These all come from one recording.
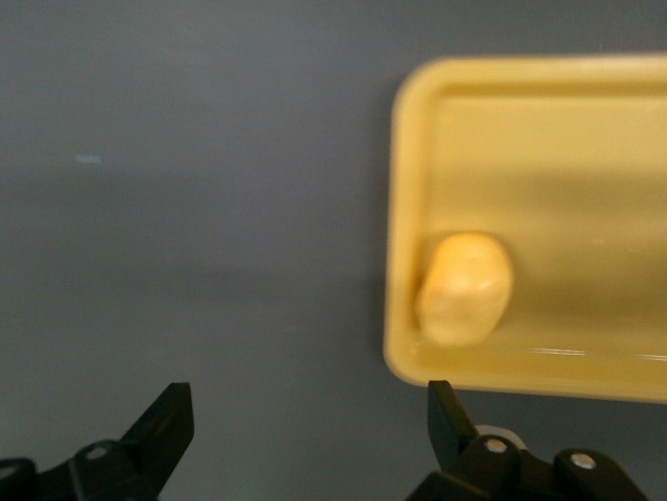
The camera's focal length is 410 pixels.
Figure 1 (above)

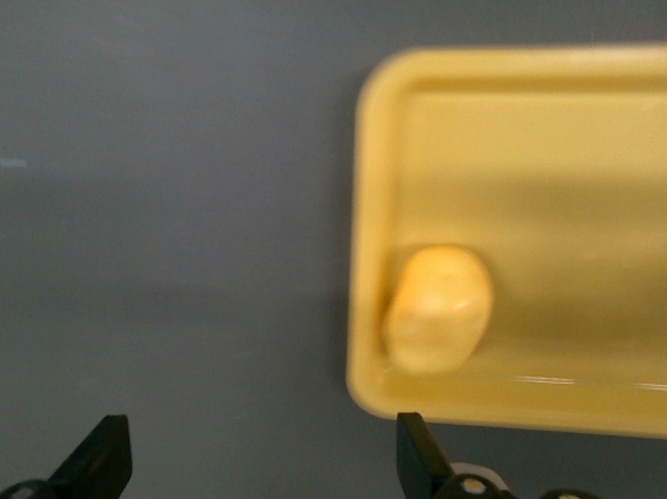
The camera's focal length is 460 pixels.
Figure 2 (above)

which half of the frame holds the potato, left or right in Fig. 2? right
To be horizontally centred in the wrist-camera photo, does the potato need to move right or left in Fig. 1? left
